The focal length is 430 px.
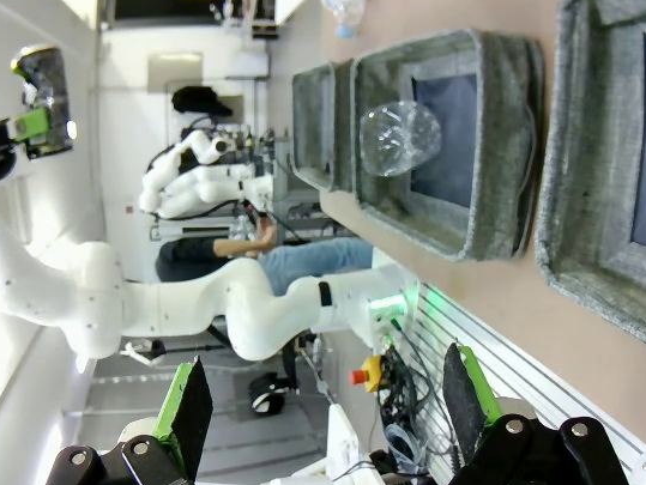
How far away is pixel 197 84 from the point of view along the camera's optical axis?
542.7cm

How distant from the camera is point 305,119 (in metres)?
0.944

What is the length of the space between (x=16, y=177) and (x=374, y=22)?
3.200 metres

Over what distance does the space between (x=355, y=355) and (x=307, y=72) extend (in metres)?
2.956

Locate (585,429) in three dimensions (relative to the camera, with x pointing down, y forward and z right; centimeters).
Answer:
(4.5, 8.6, 6.5)

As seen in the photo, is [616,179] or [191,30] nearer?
[616,179]

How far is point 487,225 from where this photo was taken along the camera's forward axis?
37.8 centimetres

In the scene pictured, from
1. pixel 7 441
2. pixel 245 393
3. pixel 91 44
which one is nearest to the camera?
pixel 7 441

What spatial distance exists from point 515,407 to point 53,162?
4.497 meters

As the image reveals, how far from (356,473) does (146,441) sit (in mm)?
1042

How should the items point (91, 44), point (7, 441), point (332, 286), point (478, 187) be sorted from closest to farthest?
point (478, 187)
point (332, 286)
point (7, 441)
point (91, 44)

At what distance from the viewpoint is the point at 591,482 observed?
0.232 ft

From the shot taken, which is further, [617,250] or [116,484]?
[617,250]

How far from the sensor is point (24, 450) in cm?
226.1

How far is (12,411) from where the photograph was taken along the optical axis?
2237 mm

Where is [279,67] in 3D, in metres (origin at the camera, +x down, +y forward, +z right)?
(-2.070, 4.883, -0.500)

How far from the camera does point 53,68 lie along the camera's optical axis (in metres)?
0.334

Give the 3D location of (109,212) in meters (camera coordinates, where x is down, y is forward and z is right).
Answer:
(-0.413, 5.422, -2.873)

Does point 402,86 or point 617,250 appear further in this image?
point 402,86

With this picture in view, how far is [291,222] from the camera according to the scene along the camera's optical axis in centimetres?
227.2

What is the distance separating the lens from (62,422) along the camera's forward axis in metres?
3.036

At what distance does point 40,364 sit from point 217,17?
4.764 meters

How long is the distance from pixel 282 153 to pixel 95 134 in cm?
420.4
